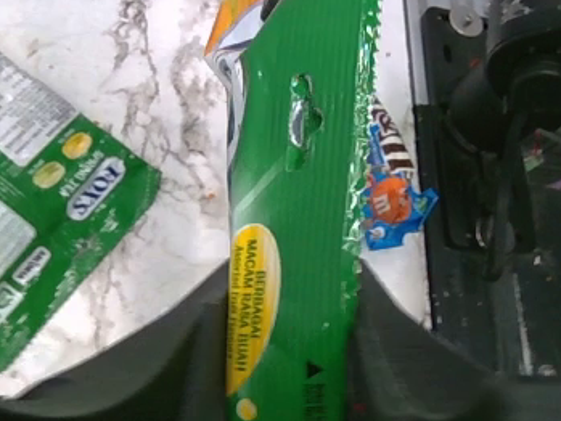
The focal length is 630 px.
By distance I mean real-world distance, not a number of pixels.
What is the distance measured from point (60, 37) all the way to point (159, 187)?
11.6cm

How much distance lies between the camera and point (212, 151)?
39.9cm

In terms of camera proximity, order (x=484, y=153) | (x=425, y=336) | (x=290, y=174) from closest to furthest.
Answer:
(x=425, y=336) < (x=290, y=174) < (x=484, y=153)

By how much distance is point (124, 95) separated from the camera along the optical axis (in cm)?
39.7

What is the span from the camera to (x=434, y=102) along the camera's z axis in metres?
0.456

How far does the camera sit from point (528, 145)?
470 millimetres

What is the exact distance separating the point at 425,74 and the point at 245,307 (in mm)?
391

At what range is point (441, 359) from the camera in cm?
8.5

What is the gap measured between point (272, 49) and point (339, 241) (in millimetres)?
45

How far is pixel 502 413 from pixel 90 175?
0.350 metres

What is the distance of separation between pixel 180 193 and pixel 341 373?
0.948 feet

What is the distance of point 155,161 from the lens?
0.385m

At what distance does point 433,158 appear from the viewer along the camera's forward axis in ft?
1.450

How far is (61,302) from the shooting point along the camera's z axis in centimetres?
34.1

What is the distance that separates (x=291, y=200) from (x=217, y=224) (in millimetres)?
269

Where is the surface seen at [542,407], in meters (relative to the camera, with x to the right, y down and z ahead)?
(0.014, 0.010, 0.032)

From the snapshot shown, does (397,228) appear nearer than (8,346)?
No

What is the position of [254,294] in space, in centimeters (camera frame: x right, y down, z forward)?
(-0.5, 1.5, 11.7)

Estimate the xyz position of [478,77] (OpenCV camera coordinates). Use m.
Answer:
(0.130, -0.087, 0.404)

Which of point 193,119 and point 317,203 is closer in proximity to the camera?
point 317,203

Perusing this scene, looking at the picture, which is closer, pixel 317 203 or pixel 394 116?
pixel 317 203

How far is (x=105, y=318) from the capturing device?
13.57 inches

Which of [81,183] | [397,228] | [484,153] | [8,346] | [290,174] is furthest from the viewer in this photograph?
[484,153]
